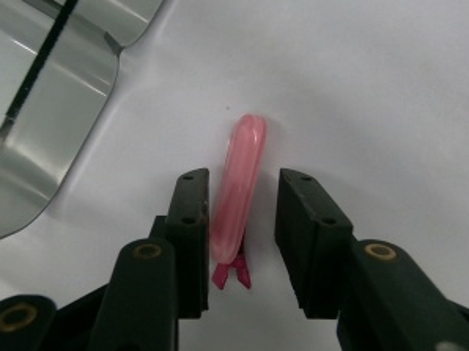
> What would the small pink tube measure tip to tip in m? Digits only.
0.047
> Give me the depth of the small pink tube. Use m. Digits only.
0.106
